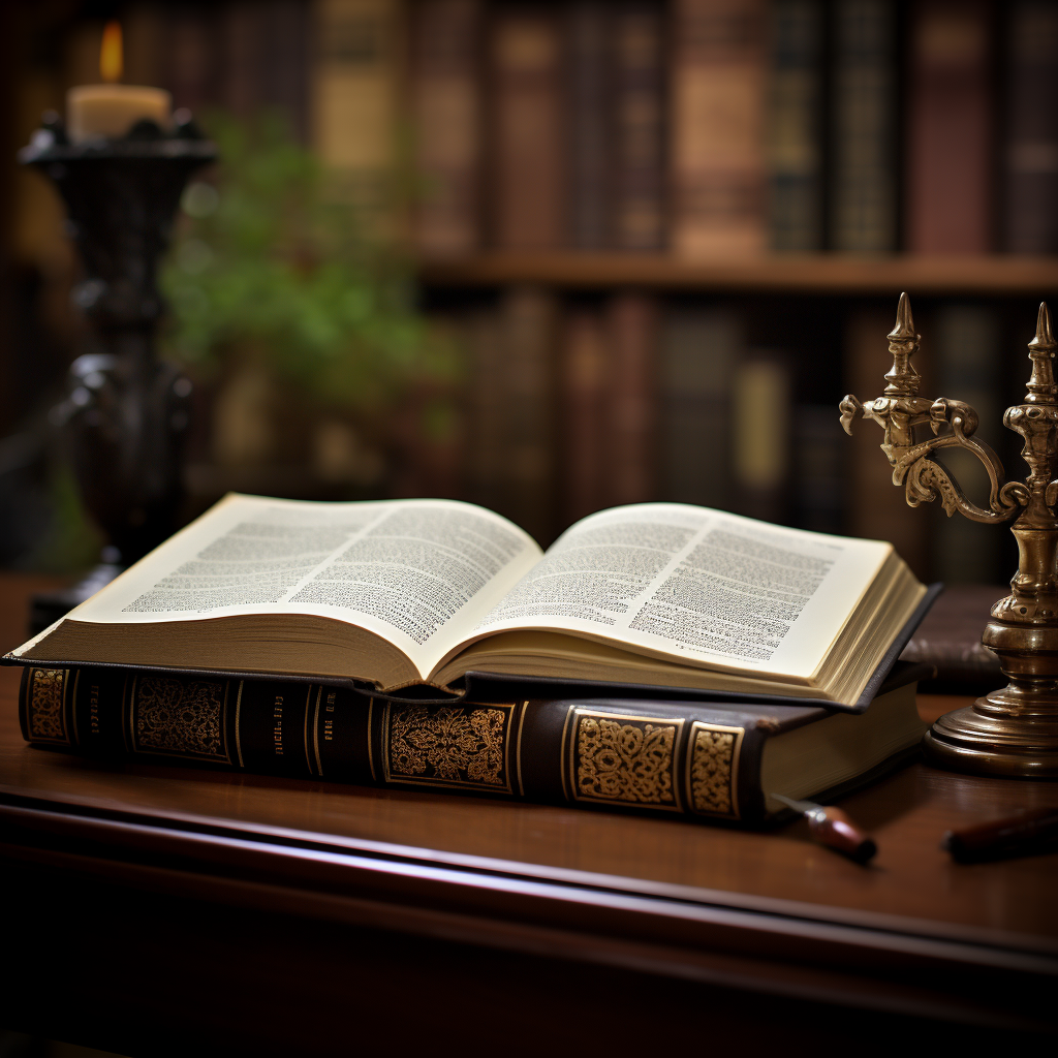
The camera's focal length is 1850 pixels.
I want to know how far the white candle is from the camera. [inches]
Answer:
37.2
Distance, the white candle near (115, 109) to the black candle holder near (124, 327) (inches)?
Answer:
4.4
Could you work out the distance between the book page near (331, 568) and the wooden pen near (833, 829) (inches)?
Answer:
9.3
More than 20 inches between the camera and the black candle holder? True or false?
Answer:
True.
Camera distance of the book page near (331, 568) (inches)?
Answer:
29.2
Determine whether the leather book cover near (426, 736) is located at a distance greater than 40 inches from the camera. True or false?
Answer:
False.
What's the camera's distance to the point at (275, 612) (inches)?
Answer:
27.3
